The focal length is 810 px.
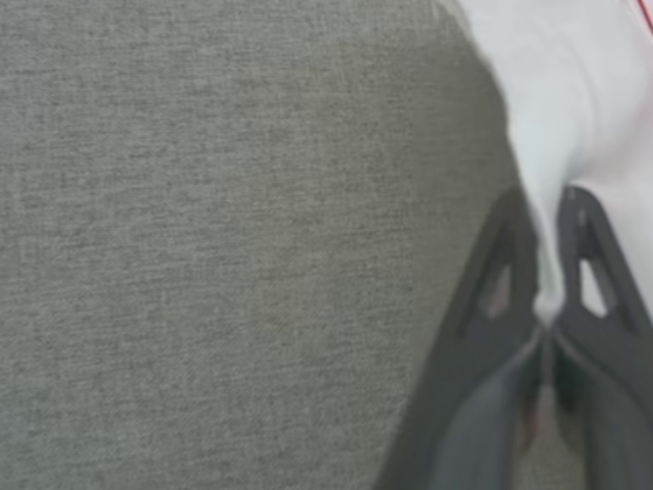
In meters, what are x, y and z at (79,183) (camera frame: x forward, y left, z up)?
(0.220, 0.060, 0.016)

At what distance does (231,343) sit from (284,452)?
3.0 cm

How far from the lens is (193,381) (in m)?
0.212

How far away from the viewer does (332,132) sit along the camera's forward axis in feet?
0.739

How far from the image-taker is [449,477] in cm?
6.8

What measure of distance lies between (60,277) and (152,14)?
0.074m

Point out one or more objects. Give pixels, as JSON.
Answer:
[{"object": "white sleeve", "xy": [601, 103]}]

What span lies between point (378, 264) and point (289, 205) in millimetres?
28

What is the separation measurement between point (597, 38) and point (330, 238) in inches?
3.84

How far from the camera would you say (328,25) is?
9.13 inches

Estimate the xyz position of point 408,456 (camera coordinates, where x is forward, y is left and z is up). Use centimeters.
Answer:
(7.0, -0.7, -1.8)

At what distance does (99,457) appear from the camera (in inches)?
8.24

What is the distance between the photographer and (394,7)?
235 mm

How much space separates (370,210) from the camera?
22.1 centimetres

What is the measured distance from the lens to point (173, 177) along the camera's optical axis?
0.726ft
